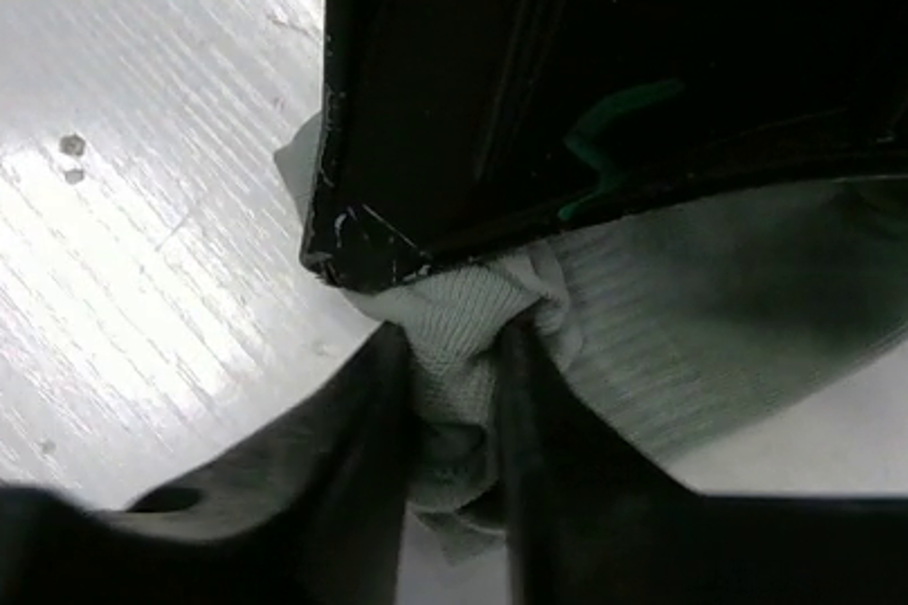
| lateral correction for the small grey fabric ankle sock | Right |
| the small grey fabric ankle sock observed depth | 15.3 cm |
